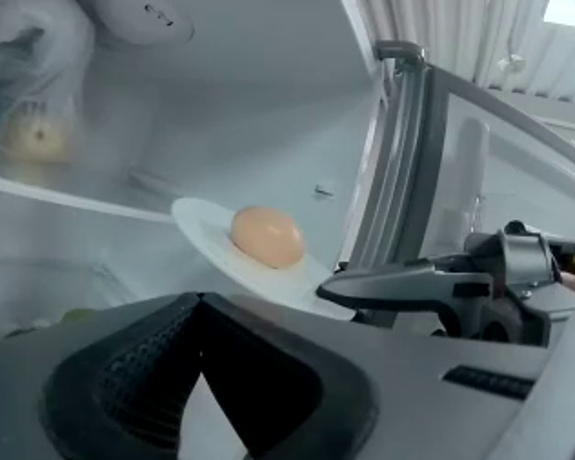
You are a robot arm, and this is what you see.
**Which is the more distant of the spot at pixel (4,220) and the plastic bag at (17,39)?
[A] the plastic bag at (17,39) [B] the spot at pixel (4,220)**
[B]

**How much distance lies between the plastic bag at (17,39) and the spot at pixel (417,150), point to point?
[A] 42.0 centimetres [B] 6.5 centimetres [C] 12.2 centimetres [D] 22.6 centimetres**
[A]

**distance from the spot at pixel (70,133) to the spot at pixel (115,131)?
[A] 8.3 centimetres [B] 15.4 centimetres [C] 28.2 centimetres**
[B]

**Find the difference in distance from the camera, the spot at pixel (115,131) versus the spot at pixel (417,150).
[A] 4.3 centimetres [B] 7.0 centimetres [C] 11.4 centimetres**
[C]

**Which object, the spot at pixel (433,300) or the spot at pixel (293,150), has more distance to the camera?
[A] the spot at pixel (293,150) [B] the spot at pixel (433,300)**
[A]

**Say which is more distant from the camera: the spot at pixel (241,0) or the spot at pixel (70,133).
[A] the spot at pixel (241,0) [B] the spot at pixel (70,133)**
[B]

